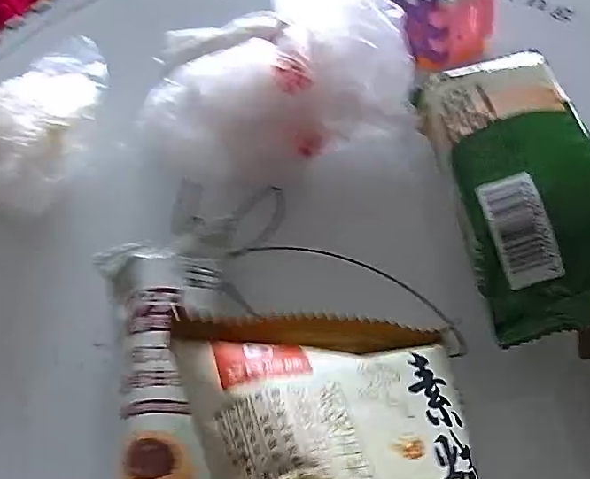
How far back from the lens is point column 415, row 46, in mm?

225 millimeters.

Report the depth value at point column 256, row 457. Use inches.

4.1 inches.

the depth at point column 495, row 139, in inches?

5.7 inches.

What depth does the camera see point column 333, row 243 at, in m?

0.185 meters.

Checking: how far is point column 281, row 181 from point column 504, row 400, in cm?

11.3 centimeters.

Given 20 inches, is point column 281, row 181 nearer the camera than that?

Yep.

